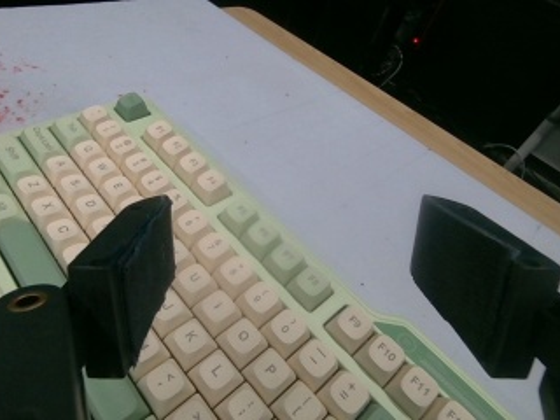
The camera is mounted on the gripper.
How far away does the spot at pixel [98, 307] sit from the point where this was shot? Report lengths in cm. 6.6 cm
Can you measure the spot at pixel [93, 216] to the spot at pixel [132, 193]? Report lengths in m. 0.025 m
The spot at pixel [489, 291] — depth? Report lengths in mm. 78 mm
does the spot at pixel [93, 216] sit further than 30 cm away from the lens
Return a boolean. false
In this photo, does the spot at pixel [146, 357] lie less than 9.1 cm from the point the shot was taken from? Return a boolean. false
